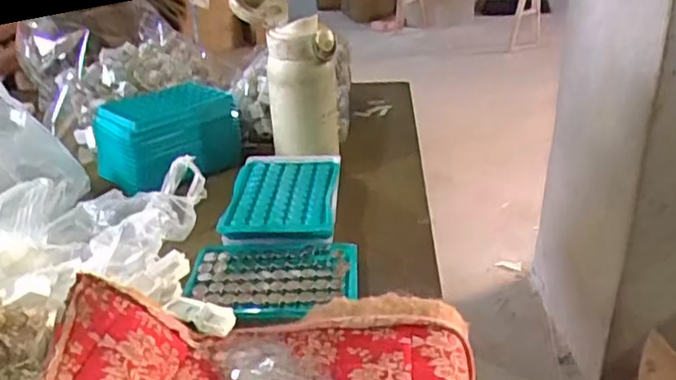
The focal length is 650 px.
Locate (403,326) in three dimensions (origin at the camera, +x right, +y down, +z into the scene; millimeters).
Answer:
(45, 93, 447)

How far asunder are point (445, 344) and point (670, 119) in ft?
2.554

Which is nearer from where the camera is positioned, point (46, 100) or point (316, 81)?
point (316, 81)

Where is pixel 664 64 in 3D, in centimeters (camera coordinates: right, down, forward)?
(47.6, -18.3, 95.2)

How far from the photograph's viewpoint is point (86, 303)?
16.10 inches

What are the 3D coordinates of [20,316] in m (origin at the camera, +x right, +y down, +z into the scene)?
(-0.194, 0.078, 0.401)

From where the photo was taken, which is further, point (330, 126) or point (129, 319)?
point (330, 126)

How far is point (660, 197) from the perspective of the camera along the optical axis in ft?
3.691

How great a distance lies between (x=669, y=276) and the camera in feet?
3.797

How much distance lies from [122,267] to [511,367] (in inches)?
43.46

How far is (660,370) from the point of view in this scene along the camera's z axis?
102.8 centimetres

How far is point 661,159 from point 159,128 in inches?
32.71

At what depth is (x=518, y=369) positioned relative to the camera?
138.4 centimetres

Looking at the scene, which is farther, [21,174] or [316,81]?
[316,81]

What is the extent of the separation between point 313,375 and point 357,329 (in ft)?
0.149

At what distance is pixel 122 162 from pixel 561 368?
106.9 cm

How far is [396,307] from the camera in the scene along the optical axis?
460 millimetres

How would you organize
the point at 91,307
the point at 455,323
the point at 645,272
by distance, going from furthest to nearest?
the point at 645,272
the point at 455,323
the point at 91,307

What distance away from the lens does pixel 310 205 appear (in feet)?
1.874

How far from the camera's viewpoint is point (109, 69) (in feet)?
2.652

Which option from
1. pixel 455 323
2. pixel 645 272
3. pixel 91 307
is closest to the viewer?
pixel 91 307

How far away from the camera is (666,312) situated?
1.193 metres

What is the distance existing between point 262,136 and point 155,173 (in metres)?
0.138
